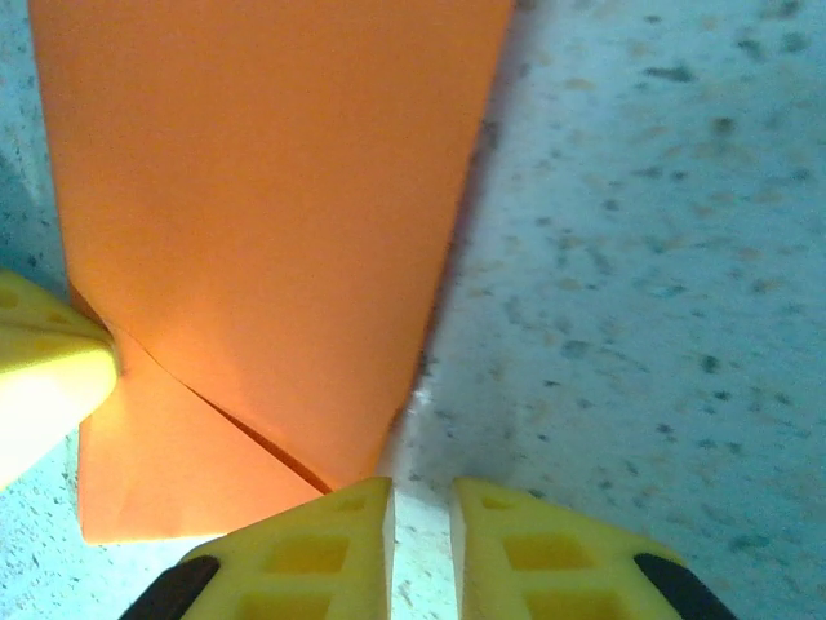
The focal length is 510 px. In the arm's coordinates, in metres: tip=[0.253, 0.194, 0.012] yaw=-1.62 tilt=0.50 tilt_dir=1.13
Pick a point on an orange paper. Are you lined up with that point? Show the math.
Orange paper: pixel (260, 155)
Going straight down, the gripper lands at: (432, 490)
Error right in the image ≈ -0.033 m
Error up in the image ≈ 0.062 m
Image right, in the arm's axes = (cos(yaw), sin(yaw)) = (cos(-1.62), sin(-1.62)) = (-0.049, -0.999)
Image up, in the arm's axes = (-sin(yaw), cos(yaw)) = (0.999, -0.049)
Move = error right · image right + error up · image up = -0.033 · (-0.049, -0.999) + 0.062 · (0.999, -0.049) = (0.064, 0.030) m
New position = tip + move = (0.253, 0.194) + (0.064, 0.030) = (0.317, 0.224) m
Distance to move = √(0.064² + 0.030²) = 0.071 m
Lined up (within 0.02 m)? 0.071 ≥ 0.02, so no
